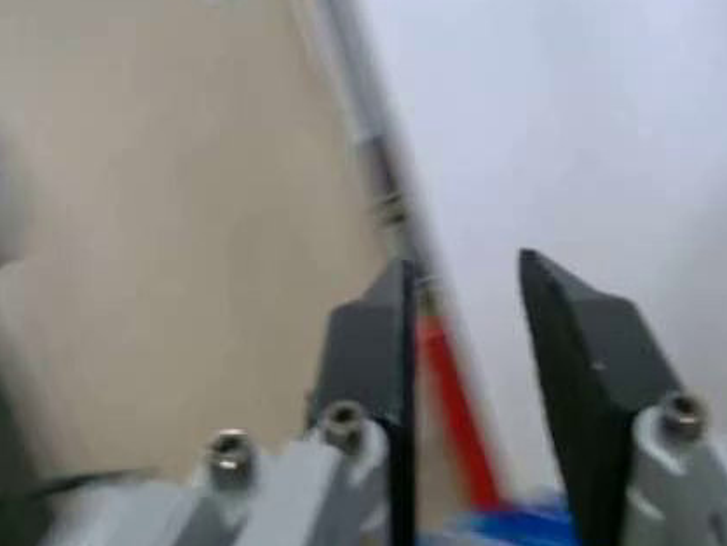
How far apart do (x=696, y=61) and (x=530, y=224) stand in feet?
0.886

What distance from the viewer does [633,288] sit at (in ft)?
1.681

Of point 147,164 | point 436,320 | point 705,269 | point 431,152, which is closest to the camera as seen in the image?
point 705,269

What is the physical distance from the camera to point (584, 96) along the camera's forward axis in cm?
50.1

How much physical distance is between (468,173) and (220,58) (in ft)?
5.049

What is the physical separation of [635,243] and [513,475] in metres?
0.491

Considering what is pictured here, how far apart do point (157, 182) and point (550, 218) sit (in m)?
1.629

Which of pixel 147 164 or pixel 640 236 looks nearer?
pixel 640 236

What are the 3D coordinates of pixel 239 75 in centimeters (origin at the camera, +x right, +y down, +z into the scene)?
(-43.1, -52.1, 205.0)

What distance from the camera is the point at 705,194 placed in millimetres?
411

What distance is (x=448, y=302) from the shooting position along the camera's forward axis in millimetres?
936

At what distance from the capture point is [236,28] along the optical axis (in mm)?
2075

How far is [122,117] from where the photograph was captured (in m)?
1.975

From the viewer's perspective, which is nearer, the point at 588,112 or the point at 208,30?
the point at 588,112

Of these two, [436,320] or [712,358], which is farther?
[436,320]

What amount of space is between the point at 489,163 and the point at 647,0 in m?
0.287

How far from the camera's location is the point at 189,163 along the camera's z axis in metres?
2.000

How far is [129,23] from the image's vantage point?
1987 mm

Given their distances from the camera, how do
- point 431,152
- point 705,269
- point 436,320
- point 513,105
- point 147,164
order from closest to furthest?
1. point 705,269
2. point 513,105
3. point 431,152
4. point 436,320
5. point 147,164

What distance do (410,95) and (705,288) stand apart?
483mm

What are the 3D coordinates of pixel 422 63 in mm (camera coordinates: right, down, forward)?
(81, -211, 763)

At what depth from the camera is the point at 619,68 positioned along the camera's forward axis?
0.453m

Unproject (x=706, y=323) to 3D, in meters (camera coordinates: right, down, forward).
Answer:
(0.285, 0.031, 0.444)
